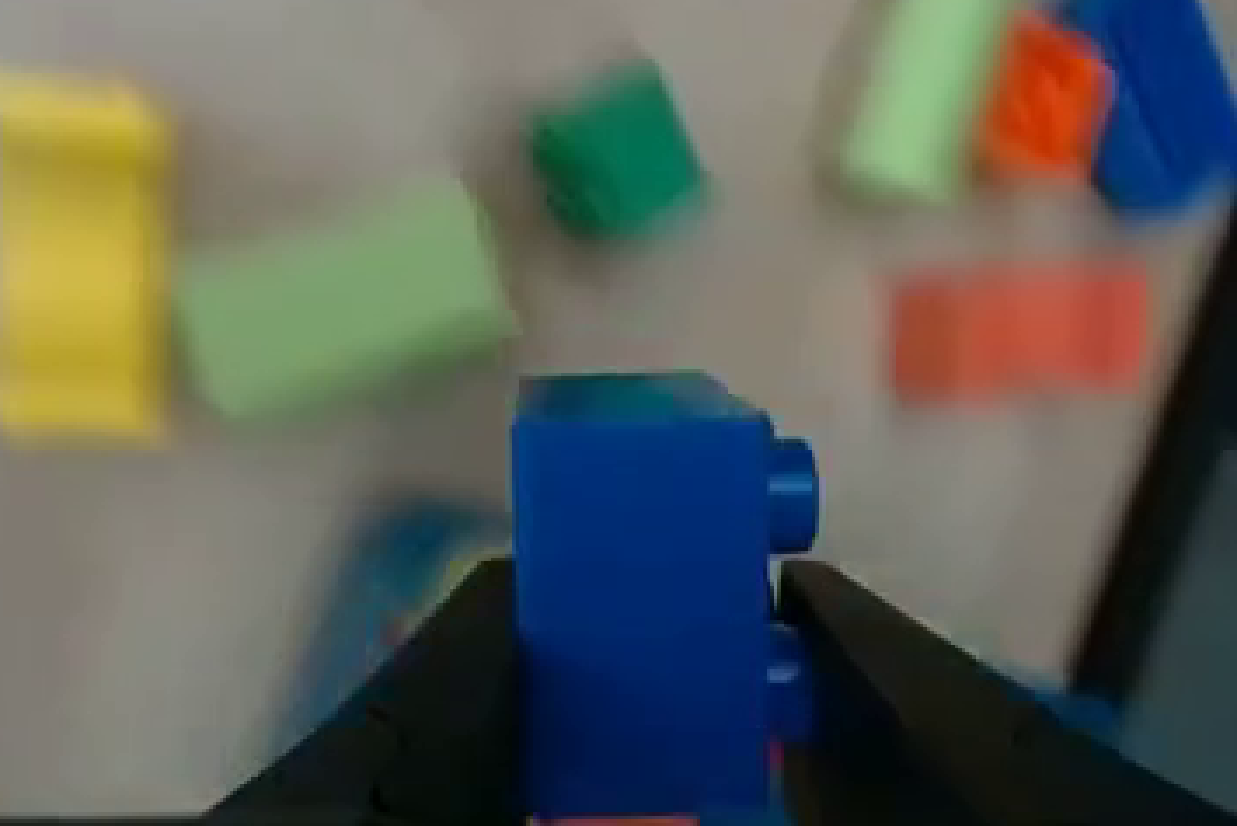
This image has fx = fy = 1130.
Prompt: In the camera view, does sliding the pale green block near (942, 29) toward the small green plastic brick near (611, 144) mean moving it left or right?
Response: left

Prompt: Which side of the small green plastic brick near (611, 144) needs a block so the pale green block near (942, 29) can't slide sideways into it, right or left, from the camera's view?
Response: right

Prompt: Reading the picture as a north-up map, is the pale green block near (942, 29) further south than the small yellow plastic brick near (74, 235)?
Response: no

